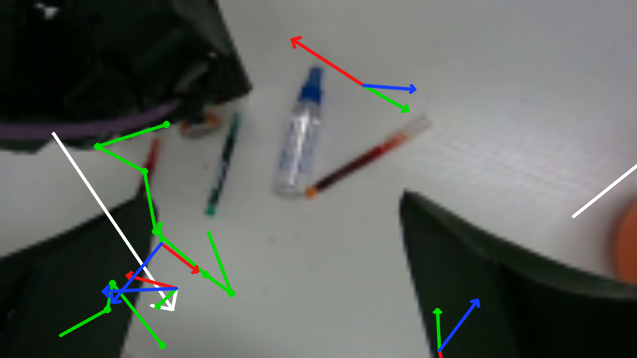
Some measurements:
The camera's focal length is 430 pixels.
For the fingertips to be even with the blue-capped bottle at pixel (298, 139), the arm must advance 0.20 meters.
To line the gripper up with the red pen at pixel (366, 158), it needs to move 0.08 meters right.
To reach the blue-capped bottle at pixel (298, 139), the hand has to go right.
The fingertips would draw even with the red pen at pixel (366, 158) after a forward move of 0.18 meters.
